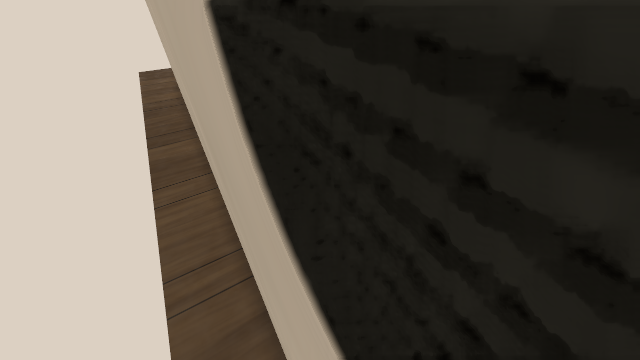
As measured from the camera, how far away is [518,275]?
85 millimetres

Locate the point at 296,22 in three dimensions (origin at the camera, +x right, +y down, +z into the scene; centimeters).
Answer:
(-1.6, -10.7, 15.7)

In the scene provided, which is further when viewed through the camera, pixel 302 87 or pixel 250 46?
pixel 250 46

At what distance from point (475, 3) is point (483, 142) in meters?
0.042

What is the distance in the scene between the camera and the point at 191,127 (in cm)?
120.1

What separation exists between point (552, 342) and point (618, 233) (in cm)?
5.0

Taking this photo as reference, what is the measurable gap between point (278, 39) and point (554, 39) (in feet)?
0.590

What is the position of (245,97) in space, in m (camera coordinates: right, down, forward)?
(-0.115, -0.127, 0.357)

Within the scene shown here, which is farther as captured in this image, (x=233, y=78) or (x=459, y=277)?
(x=233, y=78)

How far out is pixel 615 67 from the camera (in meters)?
0.051

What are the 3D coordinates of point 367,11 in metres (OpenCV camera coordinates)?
(0.021, -0.075, 0.103)

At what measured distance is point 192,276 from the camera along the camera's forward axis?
647mm

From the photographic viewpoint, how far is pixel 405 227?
13.1 cm

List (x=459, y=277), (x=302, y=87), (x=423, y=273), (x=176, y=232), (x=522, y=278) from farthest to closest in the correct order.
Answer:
(x=176, y=232) > (x=302, y=87) > (x=423, y=273) > (x=459, y=277) > (x=522, y=278)

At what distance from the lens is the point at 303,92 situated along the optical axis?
183mm

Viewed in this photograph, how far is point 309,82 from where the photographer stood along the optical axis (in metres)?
0.169

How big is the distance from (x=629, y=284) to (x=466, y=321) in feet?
0.229

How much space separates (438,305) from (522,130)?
104 mm

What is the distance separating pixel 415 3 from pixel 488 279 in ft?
0.364

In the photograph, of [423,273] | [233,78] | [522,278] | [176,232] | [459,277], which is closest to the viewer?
[522,278]

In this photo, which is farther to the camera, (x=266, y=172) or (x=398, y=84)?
(x=266, y=172)

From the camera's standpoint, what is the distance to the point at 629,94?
0.050 metres

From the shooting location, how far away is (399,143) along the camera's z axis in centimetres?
11.3
